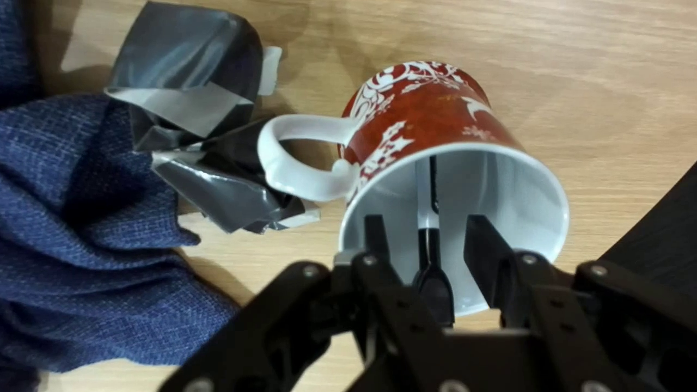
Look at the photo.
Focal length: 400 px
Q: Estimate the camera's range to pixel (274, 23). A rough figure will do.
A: Depth: 0.20 metres.
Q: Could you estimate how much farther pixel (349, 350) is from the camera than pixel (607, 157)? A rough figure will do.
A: About 0.11 metres further away.
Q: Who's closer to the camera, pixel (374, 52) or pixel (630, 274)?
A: Looks like pixel (630, 274).
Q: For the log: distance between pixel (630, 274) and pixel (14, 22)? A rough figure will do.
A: 0.24 metres or so.
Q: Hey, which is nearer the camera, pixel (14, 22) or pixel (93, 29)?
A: Pixel (14, 22), by the look of it.
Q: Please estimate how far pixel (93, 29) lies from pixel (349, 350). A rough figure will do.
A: That's roughly 0.30 metres.
